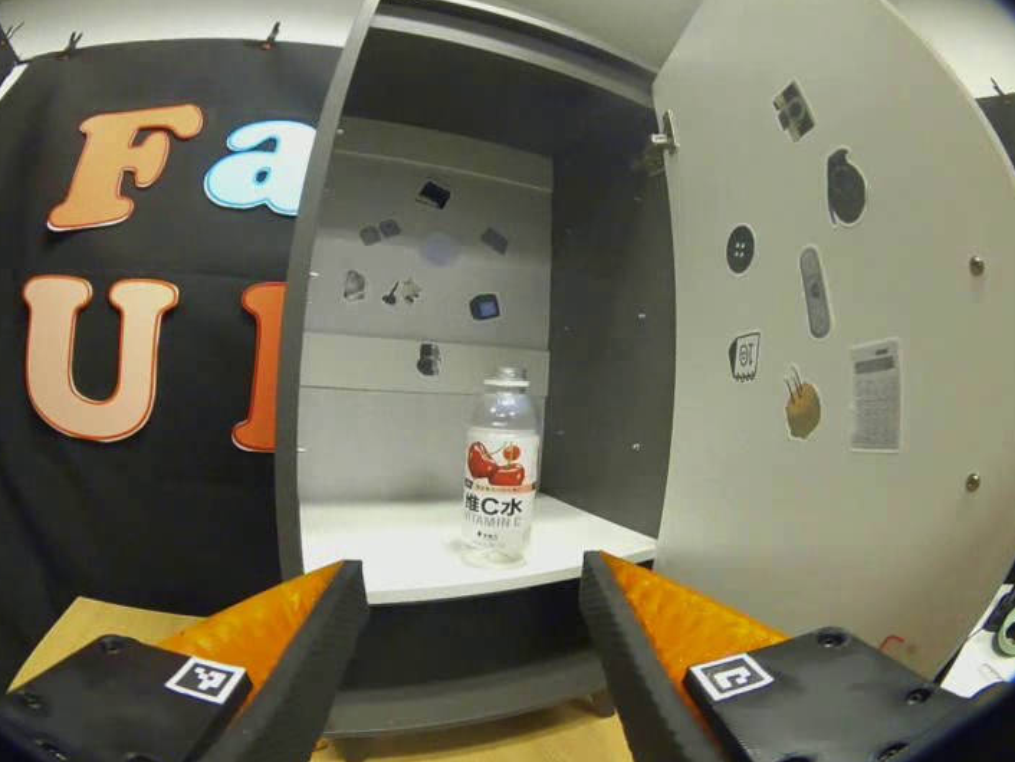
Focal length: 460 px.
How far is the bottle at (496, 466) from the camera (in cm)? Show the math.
Real span ≈ 6.2 cm
Opposite edges: (463, 464), (538, 469)
Span in the image = √((538 - 463)² + (469 - 464)²) = 75 px
Depth = focal length · real span / span in the image = 460 · 6.2 / 75 = 38.0 cm
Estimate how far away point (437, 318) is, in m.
0.637
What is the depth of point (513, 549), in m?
0.360
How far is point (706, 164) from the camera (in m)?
0.376
